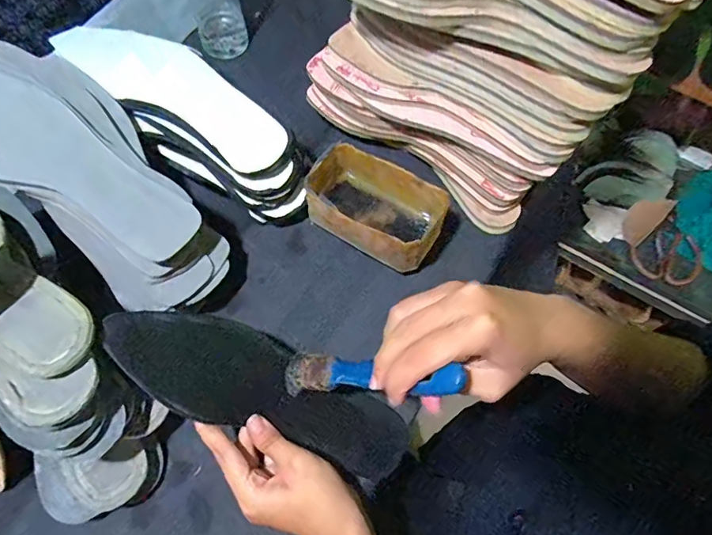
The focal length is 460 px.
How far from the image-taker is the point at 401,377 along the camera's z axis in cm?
26.8

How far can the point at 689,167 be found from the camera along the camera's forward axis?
82.3 centimetres

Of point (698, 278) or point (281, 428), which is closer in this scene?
point (281, 428)

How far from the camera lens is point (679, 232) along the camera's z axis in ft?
2.473

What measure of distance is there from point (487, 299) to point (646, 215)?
0.637 metres

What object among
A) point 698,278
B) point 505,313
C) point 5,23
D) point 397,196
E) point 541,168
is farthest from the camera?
point 698,278

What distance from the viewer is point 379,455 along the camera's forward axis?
14.87 inches

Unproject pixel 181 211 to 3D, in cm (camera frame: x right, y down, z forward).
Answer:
(-14.3, -4.6, 37.1)

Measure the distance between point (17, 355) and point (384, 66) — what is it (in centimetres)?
36.6

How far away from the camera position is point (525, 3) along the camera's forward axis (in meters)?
0.328

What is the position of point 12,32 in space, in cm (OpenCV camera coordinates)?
(-42.9, -29.3, 56.1)

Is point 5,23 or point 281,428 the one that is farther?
point 5,23

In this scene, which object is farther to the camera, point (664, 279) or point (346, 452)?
point (664, 279)

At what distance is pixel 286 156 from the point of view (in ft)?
1.400

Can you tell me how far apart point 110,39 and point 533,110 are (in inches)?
17.17

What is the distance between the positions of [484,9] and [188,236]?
288mm

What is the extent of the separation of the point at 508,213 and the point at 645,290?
1.472 feet

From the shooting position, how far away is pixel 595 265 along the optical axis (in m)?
0.772

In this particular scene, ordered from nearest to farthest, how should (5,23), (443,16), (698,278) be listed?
(443,16) < (5,23) < (698,278)

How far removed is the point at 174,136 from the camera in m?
0.441

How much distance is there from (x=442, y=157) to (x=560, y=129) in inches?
4.45

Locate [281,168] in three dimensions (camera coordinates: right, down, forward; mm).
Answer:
(-70, -93, 426)

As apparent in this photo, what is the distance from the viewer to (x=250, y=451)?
34.5 cm
